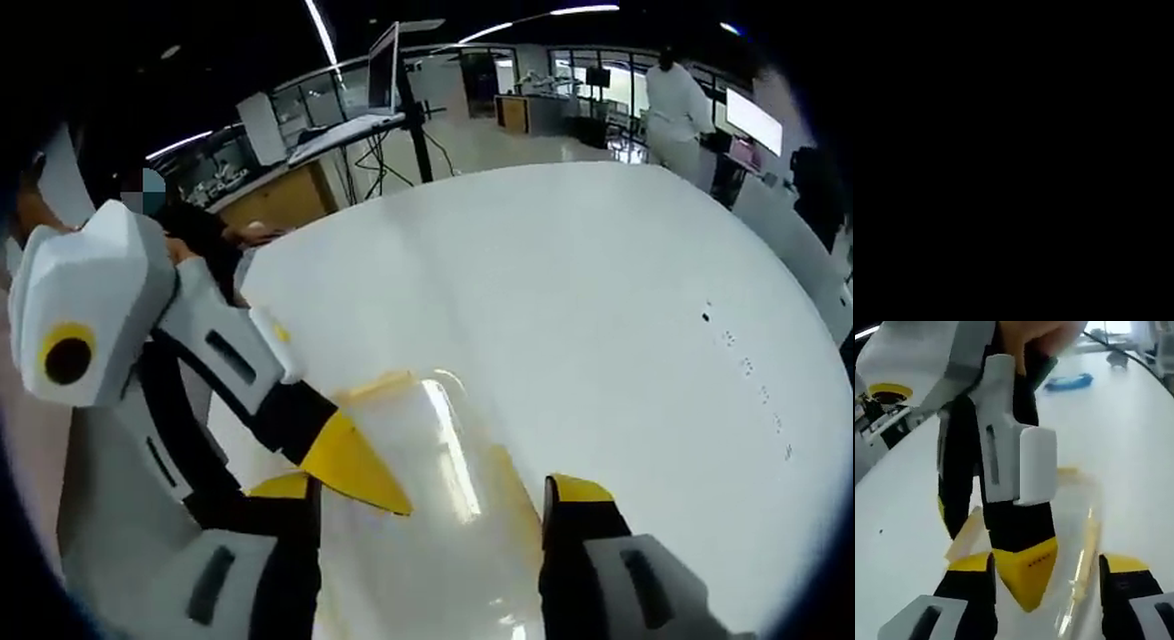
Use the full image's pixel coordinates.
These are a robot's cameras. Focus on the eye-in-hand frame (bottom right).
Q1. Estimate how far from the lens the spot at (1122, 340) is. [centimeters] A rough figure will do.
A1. 230 cm

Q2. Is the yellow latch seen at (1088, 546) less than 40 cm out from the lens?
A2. yes

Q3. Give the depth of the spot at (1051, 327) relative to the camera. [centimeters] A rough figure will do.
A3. 8 cm

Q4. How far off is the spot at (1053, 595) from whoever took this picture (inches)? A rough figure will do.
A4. 6 in

